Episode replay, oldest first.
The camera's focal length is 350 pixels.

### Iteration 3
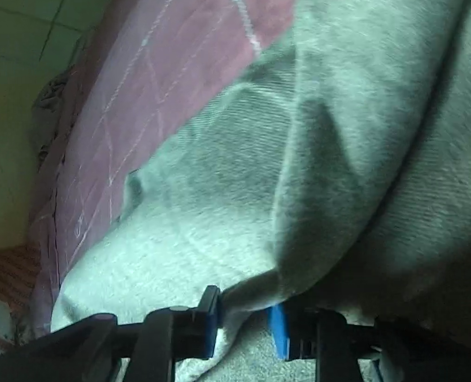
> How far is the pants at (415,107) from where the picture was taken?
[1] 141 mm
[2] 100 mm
2
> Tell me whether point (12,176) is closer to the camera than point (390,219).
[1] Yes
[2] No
2

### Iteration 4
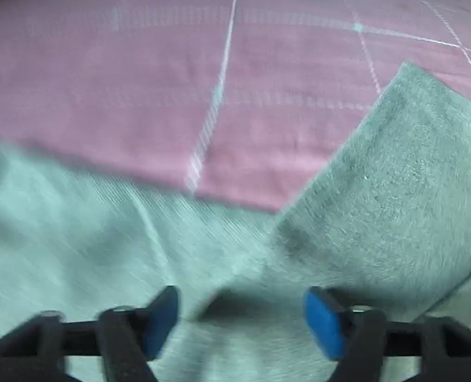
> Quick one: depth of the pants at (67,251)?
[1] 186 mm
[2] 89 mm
1
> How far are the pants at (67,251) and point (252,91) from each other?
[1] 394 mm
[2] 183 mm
2
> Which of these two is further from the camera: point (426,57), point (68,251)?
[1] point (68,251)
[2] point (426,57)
2
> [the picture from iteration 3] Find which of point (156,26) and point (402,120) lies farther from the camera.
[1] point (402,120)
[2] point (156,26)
2

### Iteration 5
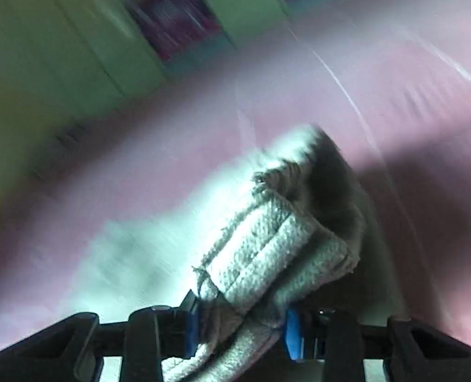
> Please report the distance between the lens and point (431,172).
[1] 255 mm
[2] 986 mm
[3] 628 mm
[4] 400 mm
1
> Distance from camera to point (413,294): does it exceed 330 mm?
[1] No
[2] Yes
1
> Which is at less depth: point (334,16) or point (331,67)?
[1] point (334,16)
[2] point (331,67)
2

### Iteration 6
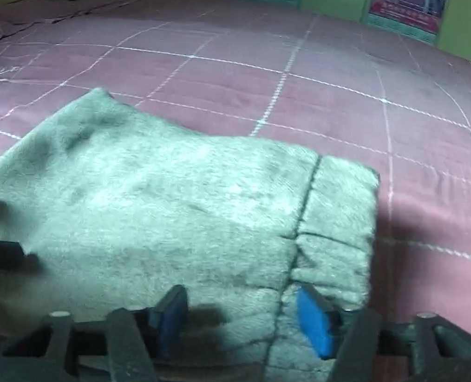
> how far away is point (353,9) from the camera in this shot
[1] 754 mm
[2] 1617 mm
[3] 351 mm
2

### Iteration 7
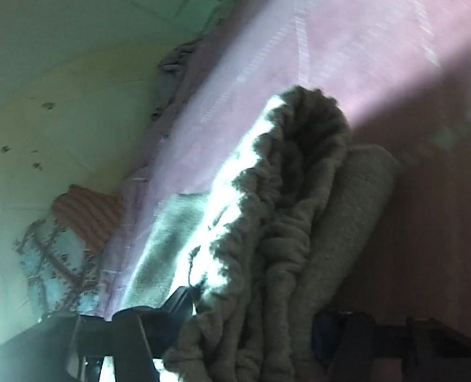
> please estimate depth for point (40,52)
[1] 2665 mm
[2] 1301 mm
2
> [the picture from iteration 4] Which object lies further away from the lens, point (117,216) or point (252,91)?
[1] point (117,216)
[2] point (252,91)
2
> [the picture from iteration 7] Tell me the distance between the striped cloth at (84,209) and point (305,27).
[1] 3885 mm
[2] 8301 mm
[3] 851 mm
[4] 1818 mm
3
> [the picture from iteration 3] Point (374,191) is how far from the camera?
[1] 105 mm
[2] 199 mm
1
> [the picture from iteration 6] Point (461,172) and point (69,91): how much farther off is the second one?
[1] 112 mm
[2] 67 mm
2
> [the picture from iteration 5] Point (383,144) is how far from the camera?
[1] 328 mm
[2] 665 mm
1
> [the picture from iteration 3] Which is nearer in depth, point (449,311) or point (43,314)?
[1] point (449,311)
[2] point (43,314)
1
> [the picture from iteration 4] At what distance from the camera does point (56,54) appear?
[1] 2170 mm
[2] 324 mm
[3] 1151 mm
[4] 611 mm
2
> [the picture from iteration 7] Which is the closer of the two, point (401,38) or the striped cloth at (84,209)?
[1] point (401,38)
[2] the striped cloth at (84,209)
1
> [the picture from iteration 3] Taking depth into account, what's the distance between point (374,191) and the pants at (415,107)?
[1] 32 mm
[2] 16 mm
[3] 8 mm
1
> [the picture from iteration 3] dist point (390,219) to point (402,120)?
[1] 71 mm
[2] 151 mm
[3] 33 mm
3
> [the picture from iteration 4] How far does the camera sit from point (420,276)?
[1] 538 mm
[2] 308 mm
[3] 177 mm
3
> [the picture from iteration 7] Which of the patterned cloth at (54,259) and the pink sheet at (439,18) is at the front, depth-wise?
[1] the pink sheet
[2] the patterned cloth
1
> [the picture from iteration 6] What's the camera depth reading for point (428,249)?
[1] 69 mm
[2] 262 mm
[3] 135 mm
2
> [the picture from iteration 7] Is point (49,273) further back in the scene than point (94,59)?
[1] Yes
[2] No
2
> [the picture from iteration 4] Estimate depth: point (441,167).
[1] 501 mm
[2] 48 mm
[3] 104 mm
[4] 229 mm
4
